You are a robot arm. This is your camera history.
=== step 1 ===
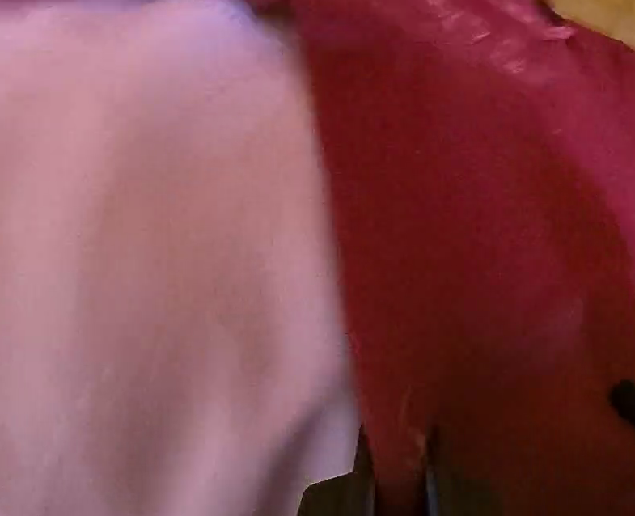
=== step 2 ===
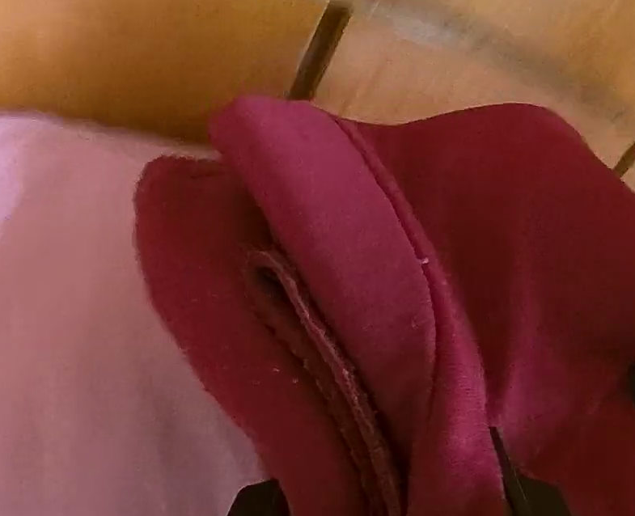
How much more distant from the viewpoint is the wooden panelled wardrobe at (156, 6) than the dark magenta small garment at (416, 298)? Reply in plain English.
The wooden panelled wardrobe at (156, 6) is farther by 192 millimetres.
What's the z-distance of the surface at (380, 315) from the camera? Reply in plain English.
Its depth is about 121 millimetres.
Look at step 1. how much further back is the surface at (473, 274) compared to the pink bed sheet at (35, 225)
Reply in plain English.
The surface at (473, 274) is 40 millimetres farther back.
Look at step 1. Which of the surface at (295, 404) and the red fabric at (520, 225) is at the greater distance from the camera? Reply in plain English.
The red fabric at (520, 225) is the farther one.
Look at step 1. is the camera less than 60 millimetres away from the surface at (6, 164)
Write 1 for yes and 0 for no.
0
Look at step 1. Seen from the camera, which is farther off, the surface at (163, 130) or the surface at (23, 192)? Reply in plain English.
I'd go with the surface at (163, 130).
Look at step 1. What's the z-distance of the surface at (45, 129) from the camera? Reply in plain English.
Its depth is about 141 millimetres.
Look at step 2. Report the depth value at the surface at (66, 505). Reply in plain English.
I'd estimate 163 millimetres.
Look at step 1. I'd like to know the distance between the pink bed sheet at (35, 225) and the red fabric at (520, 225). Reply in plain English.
The distance is about 173 millimetres.
